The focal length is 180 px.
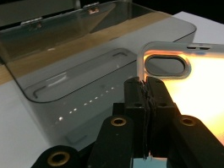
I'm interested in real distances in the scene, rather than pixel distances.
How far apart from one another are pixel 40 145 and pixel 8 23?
1.604 metres

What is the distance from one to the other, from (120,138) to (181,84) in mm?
60

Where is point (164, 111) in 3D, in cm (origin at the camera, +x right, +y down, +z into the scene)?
(2.1, 1.1, 7.3)

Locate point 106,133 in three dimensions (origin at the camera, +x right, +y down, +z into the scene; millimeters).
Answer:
(-2, 18, 65)

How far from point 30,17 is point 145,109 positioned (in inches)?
70.37

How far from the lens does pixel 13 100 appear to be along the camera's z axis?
0.963 ft

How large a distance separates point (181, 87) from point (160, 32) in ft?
0.732

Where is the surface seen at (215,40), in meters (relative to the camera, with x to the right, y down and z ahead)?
(0.244, -0.101, 0.413)

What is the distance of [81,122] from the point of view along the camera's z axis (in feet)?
0.608

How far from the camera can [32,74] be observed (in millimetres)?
343

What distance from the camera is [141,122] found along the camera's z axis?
7.7cm

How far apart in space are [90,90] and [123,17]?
0.238 meters

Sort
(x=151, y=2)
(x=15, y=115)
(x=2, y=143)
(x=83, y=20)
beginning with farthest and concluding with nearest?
(x=151, y=2) > (x=83, y=20) > (x=15, y=115) > (x=2, y=143)

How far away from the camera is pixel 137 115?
0.251ft

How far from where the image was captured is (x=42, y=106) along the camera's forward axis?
15.0 cm

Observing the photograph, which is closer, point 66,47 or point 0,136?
point 0,136

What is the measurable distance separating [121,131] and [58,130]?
124mm

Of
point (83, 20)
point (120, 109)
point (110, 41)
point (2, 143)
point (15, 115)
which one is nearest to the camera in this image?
point (120, 109)

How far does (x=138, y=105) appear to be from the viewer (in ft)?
0.258

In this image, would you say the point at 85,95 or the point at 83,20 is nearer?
the point at 85,95

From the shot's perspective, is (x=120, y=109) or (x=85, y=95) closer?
(x=120, y=109)

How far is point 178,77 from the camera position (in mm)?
105

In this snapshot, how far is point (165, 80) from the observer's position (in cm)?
10.7
